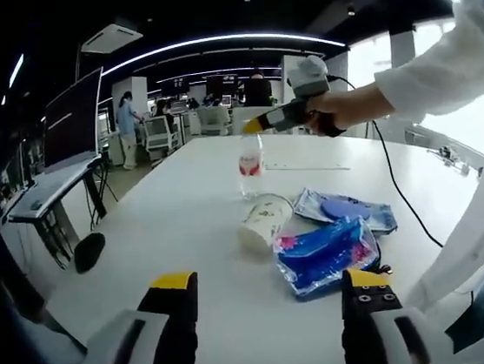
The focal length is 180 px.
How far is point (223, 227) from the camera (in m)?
0.333
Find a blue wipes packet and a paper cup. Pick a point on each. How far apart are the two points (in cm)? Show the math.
Blue wipes packet: pixel (381, 220), depth ~ 31.4 cm
Paper cup: pixel (259, 231), depth ~ 24.9 cm
Offset in the image plane ~ 23.5 cm
Depth offset = 31.4 - 24.9 = 6.5 cm
Distance = sqrt(offset in the image plane**2 + depth offset**2) = sqrt(23.5**2 + 6.5**2) = 24.4 cm
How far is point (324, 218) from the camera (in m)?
0.342
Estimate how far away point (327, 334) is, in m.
0.155
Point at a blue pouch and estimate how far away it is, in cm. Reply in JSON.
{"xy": [313, 259], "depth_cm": 23.0}
